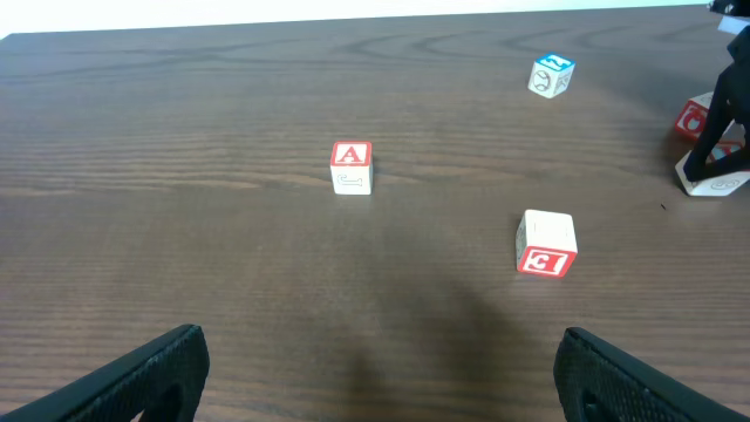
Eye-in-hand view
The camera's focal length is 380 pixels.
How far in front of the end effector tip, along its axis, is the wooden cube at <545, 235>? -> Approximately 137 mm.
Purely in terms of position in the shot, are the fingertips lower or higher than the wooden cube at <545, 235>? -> In the shot, the fingertips appear lower than the wooden cube at <545, 235>.
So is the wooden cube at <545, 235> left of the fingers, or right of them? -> Right for the wooden cube at <545, 235>.
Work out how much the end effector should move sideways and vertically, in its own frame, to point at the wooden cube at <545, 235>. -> Shift 105 mm right and 46 mm down.
